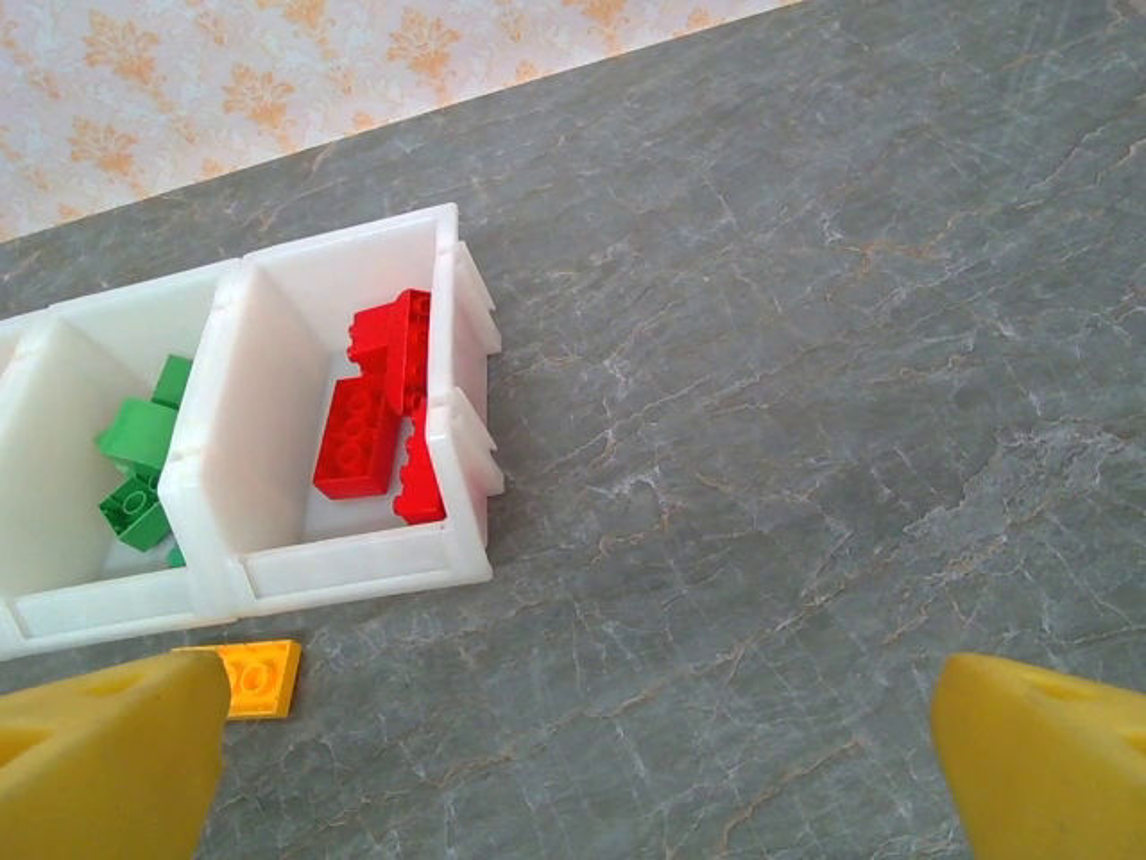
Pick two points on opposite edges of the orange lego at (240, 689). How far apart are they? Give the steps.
Real span ≈ 3.4 cm
Edges: (237, 644), (242, 719)
Apparent span = √((242 − 237)² + (719 − 644)²) = 75 px
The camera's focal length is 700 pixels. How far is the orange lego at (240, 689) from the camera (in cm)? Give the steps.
Depth = focal length × real span / apparent span = 700 × 3.4 / 75 = 31.7 cm
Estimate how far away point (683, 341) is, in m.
0.370
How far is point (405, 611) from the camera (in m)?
0.323
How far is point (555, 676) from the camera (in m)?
0.291
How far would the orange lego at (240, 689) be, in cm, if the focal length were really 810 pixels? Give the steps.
Depth = focal length × real span / apparent span = 810 × 3.4 / 75 = 36.7 cm
